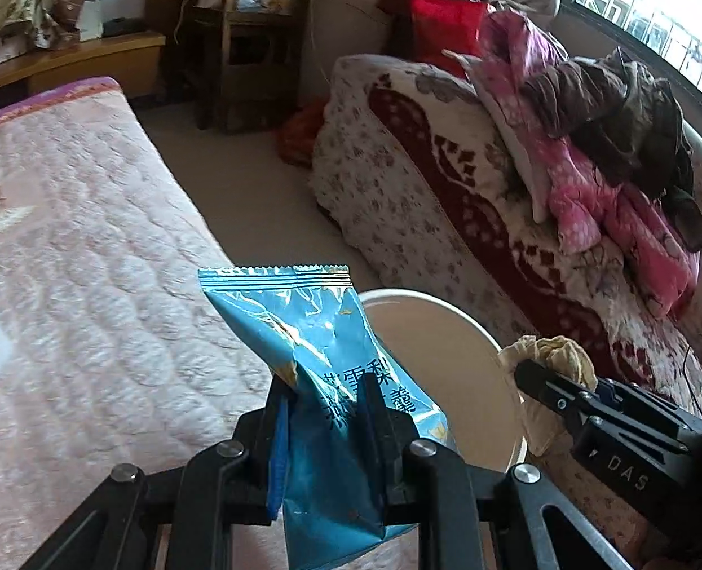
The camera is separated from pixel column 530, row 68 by 50.6 cm.
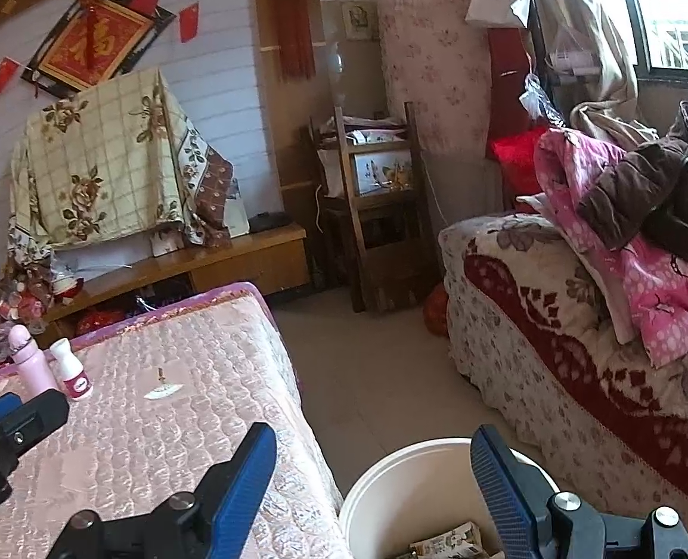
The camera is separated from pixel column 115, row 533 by 5.9 cm.
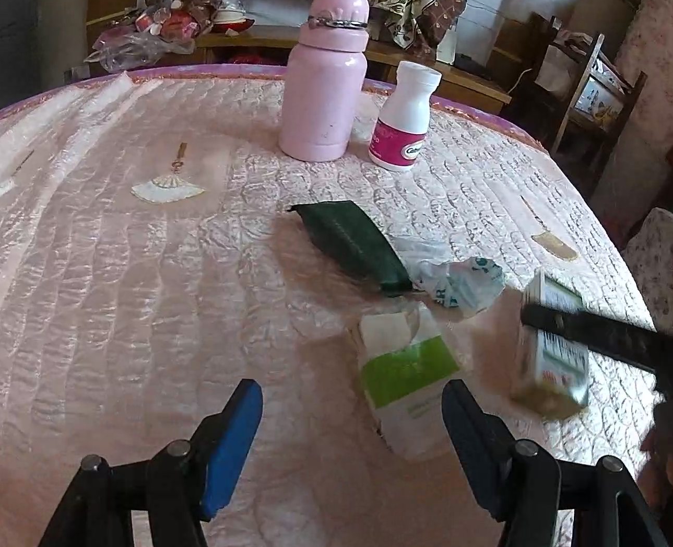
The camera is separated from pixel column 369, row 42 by 115.5 cm.
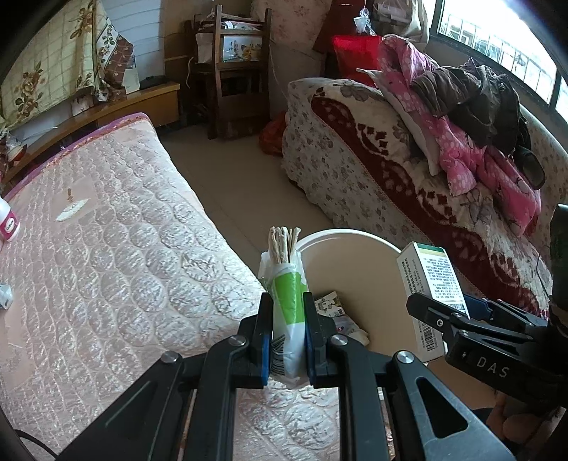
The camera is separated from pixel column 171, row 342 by 13.9 cm.
